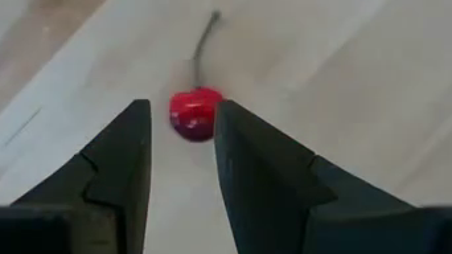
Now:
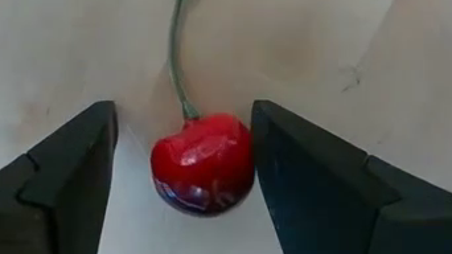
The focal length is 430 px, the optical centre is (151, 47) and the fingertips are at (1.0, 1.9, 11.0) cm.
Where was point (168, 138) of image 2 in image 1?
[182, 92]
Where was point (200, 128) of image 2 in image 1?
[199, 92]
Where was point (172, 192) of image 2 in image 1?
[178, 121]
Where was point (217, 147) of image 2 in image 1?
[202, 103]
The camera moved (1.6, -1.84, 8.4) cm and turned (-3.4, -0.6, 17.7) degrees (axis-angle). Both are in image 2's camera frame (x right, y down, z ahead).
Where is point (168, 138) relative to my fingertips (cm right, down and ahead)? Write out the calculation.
In image 1: (182, 92)
Lens distortion: small
Corrected for the turn = (182, 92) rotated by (3.4, 0.6, -17.7) degrees = (195, 55)
Disparity in y = 55 - 138 = -83 px
Pixels from centre = 55 - 47 = 8 px
Depth = (focal length * move down - pixels from centre * move ahead) / disparity = (430 * (-1.84) - 8 * 8.4) / (-83) = (-791.2 - 67.2) / (-83) = -858.4 / (-83) = 10.3 cm
Right of the camera = (x - centre x) * depth / focal length = (168 - 151) * 10.3 / 430 = 0.4 cm
Down from the camera = (y - centre y) * depth / focal length = (138 - 47) * 10.3 / 430 = 2.2 cm
From the fingertips = (right, down, depth) - fingertips = (0.4, 2.2, 10.3) - (1.0, 1.9, 11.0) = (-0.6, 0.3, -0.7) cm
Would the fingertips close on that exact spot? yes
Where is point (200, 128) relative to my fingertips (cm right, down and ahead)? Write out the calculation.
In image 1: (199, 92)
Lens distortion: small
Corrected for the turn = (199, 92) rotated by (3.4, 0.6, -17.7) degrees = (211, 49)
Disparity in y = 49 - 128 = -79 px
Pixels from centre = 49 - 47 = 2 px
Depth = (focal length * move down - pixels from centre * move ahead) / disparity = (430 * (-1.84) - 2 * 8.4) / (-79) = (-791.2 - 16.8) / (-79) = -808 / (-79) = 10.2 cm
Right of the camera = (x - centre x) * depth / focal length = (200 - 151) * 10.2 / 430 = 1.2 cm
Down from the camera = (y - centre y) * depth / focal length = (128 - 47) * 10.2 / 430 = 1.9 cm
From the fingertips = (right, down, depth) - fingertips = (1.2, 1.9, 10.2) - (1.0, 1.9, 11.0) = (0.2, 0.0, -0.8) cm
Would the fingertips close on that exact spot? yes
